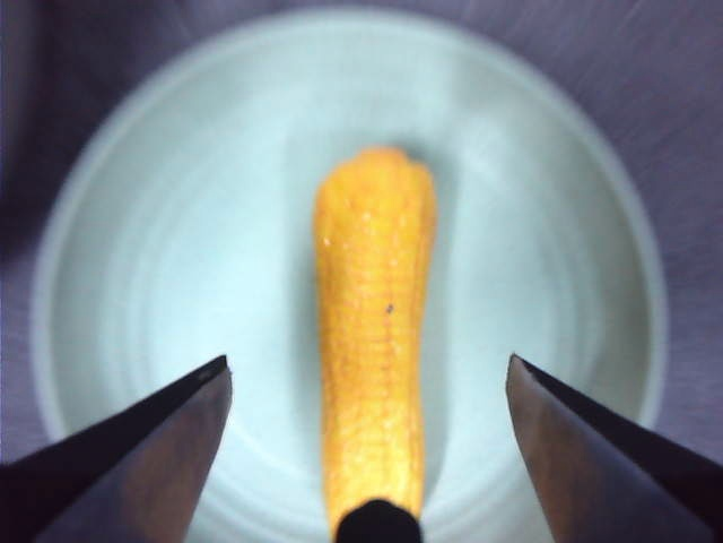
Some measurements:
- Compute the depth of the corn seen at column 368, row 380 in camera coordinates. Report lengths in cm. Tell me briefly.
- The corn seen at column 368, row 380 sits about 15.5cm away.
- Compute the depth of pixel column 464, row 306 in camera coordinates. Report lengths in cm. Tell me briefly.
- Pixel column 464, row 306 sits about 19.0cm away.
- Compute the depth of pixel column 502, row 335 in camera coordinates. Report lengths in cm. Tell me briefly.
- Pixel column 502, row 335 sits about 19.0cm away.
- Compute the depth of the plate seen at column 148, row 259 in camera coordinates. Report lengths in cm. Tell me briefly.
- The plate seen at column 148, row 259 sits about 18.8cm away.
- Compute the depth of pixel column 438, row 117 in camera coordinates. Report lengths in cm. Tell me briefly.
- Pixel column 438, row 117 sits about 18.4cm away.
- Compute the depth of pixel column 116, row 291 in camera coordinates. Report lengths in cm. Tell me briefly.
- Pixel column 116, row 291 sits about 18.5cm away.
